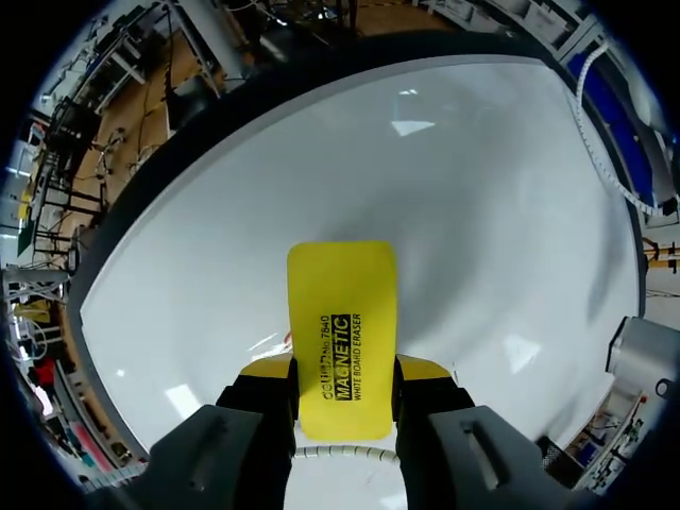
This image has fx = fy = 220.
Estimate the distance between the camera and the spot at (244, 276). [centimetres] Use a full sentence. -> The distance between the lens and the spot at (244, 276) is 13.7 cm.
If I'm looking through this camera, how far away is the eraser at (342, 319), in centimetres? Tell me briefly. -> The depth of the eraser at (342, 319) is 9.0 cm.
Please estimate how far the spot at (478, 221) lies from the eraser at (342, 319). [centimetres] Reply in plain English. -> Straight-line distance, the spot at (478, 221) to the eraser at (342, 319): 11.5 cm.
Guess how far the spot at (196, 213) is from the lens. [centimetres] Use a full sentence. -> The distance between the lens and the spot at (196, 213) is 14.0 cm.
